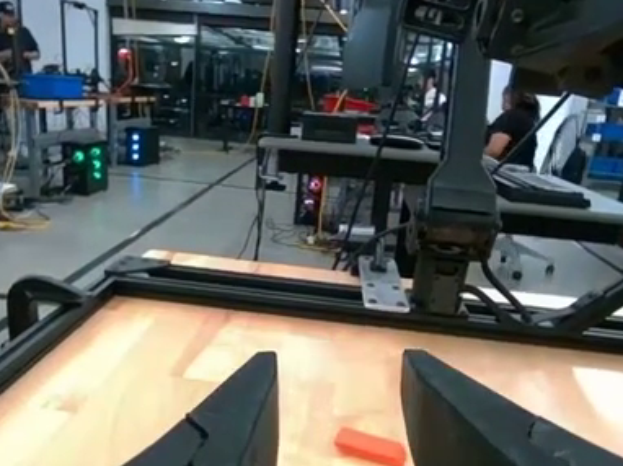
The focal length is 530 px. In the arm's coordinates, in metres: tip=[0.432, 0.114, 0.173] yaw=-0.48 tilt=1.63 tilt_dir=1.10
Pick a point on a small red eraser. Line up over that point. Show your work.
Small red eraser: pixel (369, 450)
Spot straight below the gripper: below the image
Gap right in the image ~ 0.055 m
Gap up in the image ~ 0.217 m
Image right, in the arm's axes = (cos(yaw), sin(yaw)) = (cos(-0.48), sin(-0.48)) = (0.887, -0.462)
Image up, in the arm's axes = (-sin(yaw), cos(yaw)) = (0.462, 0.887)
Move = gap right * image right + gap up * image up = 0.055 * (0.887, -0.462) + 0.217 * (0.462, 0.887) = (0.149, 0.167) m
New position = tip + move = (0.432, 0.114) + (0.149, 0.167) = (0.581, 0.281) m
Length of the move = sqrt(0.149**2 + 0.167**2) = 0.224 m
Lined up to begin with (within 0.02 m)? 0.224 >= 0.02, so no
